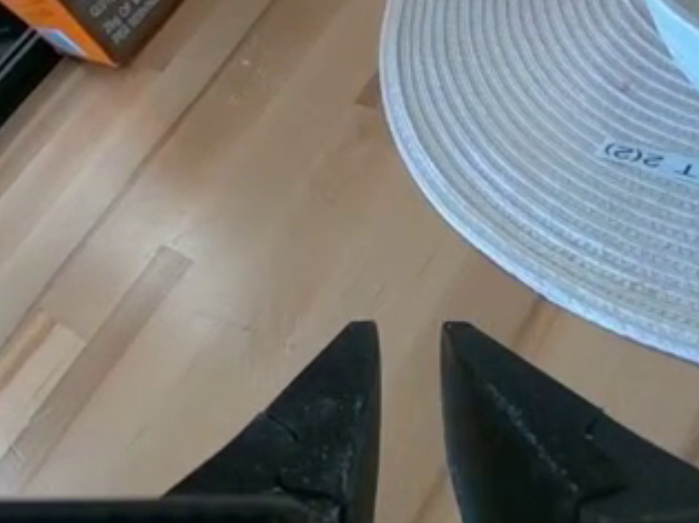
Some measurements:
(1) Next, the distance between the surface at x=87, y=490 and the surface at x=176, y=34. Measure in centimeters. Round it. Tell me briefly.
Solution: Straight-line distance, the surface at x=87, y=490 to the surface at x=176, y=34: 26 cm.
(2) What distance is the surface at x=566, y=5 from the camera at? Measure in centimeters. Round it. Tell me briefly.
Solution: From the lens, the surface at x=566, y=5 is about 30 cm away.
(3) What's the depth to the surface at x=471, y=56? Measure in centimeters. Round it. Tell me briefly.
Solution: From the viewpoint of this photo, the surface at x=471, y=56 is 31 cm away.
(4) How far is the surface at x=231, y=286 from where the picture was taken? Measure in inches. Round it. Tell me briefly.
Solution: Measured from the camera, the surface at x=231, y=286 is 12 in away.
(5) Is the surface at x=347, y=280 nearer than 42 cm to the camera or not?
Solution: Yes.
